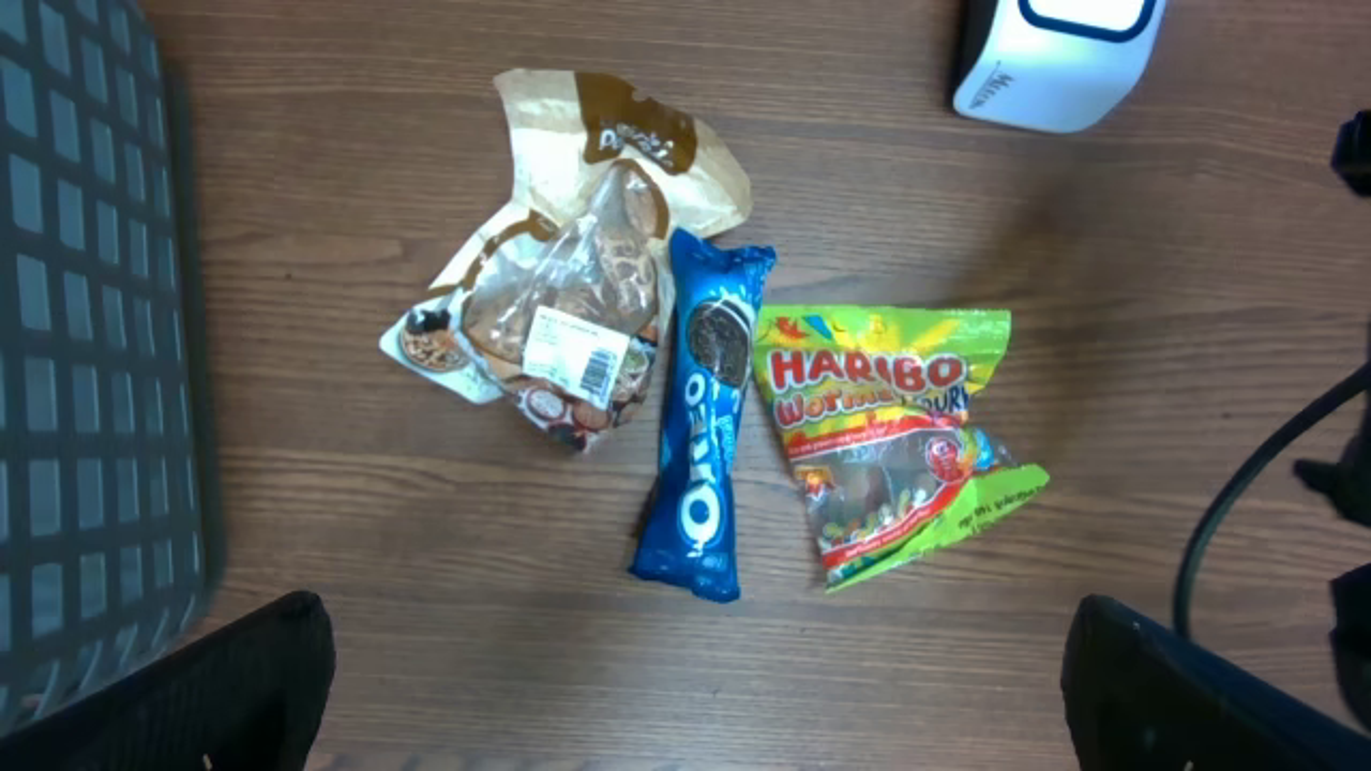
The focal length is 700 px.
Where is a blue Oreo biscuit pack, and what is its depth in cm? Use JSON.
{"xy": [682, 557], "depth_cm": 35.8}
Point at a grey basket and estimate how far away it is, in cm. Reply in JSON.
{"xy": [112, 560], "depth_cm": 27.3}
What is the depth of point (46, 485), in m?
0.244
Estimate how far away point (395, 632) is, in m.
0.383
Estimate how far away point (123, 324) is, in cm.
29.7
